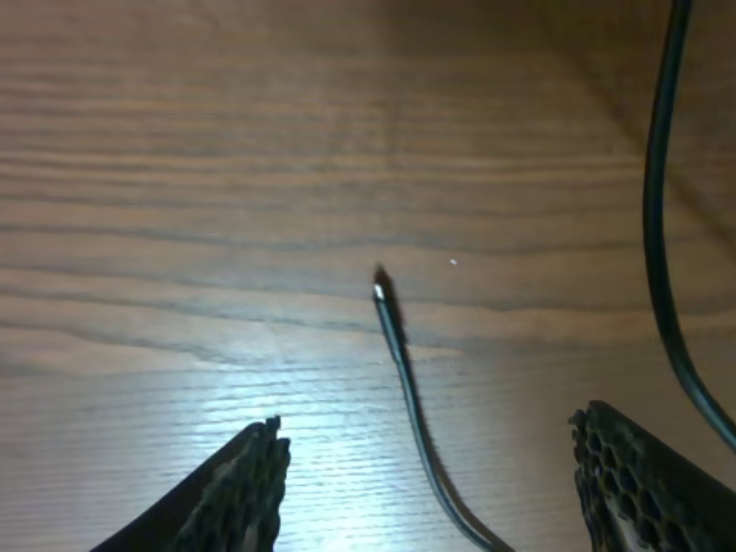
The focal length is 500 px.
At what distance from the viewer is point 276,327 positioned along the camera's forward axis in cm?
22.0

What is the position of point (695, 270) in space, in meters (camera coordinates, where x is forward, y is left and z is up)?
(0.218, -0.152, 0.002)

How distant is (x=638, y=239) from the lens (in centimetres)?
21.5

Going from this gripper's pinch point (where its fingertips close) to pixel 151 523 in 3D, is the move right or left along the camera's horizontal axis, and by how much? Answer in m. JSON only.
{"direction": "left", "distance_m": 0.035}

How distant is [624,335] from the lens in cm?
22.5

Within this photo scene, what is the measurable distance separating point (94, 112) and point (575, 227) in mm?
201

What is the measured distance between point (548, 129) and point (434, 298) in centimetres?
8.7

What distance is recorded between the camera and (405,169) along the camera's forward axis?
20.6 cm

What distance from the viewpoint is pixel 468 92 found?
20.0 cm

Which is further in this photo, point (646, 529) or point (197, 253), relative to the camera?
point (197, 253)

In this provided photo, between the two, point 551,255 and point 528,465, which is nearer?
point 551,255

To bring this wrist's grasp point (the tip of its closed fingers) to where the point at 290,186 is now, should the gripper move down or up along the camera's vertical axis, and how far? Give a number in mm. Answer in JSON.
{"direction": "up", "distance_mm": 71}

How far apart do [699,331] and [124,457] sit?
272 millimetres

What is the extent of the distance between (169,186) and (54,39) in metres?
0.065

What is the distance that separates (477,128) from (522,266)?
63 millimetres

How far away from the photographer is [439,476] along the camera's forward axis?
0.780 ft

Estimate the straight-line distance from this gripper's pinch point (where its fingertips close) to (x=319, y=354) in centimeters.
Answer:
13.1

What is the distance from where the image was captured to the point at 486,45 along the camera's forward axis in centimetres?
19.6

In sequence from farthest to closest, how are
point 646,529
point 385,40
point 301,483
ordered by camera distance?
point 301,483, point 385,40, point 646,529

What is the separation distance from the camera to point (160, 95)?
7.79 inches

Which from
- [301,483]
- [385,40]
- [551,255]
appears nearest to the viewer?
[385,40]

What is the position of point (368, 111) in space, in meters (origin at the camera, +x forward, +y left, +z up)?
(0.201, -0.001, 0.066)

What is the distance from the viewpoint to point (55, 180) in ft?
0.669

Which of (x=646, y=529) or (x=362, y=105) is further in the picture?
(x=362, y=105)

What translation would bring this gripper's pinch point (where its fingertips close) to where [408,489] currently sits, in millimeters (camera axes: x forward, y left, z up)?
(145, -12, -69)

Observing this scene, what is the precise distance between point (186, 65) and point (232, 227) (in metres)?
0.064

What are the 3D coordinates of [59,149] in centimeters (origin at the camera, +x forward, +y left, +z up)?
(20.1, 11.9, 4.9)
